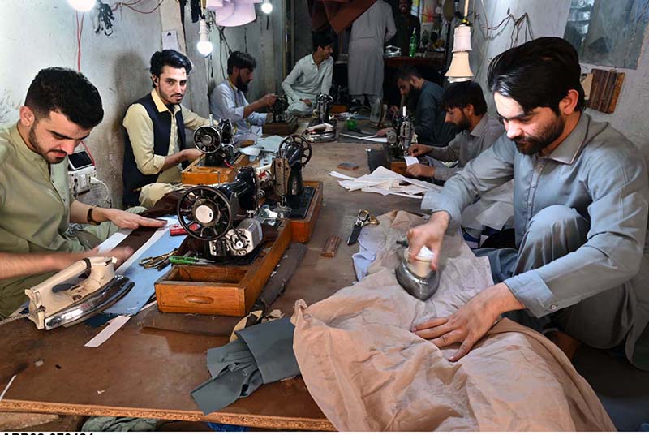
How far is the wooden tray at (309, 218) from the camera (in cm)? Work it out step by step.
Opposite edges: (317, 180), (295, 242)
Real span across the view ≈ 29.9 cm
Span in pixels = √((317 - 295)² + (242 - 180)²) = 66 px
Focal length ≈ 430 px
Distance from the camera = focal length · real span / span in pixels = 430 · 29.9 / 66 = 194.8 cm
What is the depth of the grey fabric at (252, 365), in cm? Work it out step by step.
Opposite edges: (192, 391), (293, 346)
Real span across the view ≈ 30.0 cm
Span in pixels = √((293 - 192)² + (391 - 346)²) = 111 px
Distance from the camera = focal length · real span / span in pixels = 430 · 30.0 / 111 = 116.2 cm
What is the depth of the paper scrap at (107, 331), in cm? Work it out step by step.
Opposite edges: (89, 347), (125, 315)
Real span across the view ≈ 15.0 cm
Span in pixels = √((125 - 89)² + (347 - 315)²) = 48 px
Distance from the camera = focal length · real span / span in pixels = 430 · 15.0 / 48 = 134.4 cm
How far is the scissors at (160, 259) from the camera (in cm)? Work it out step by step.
Opposite edges: (138, 263), (176, 252)
Real span across the view ≈ 15.6 cm
Span in pixels = √((176 - 138)² + (263 - 252)²) = 40 px
Distance from the camera = focal length · real span / span in pixels = 430 · 15.6 / 40 = 167.7 cm
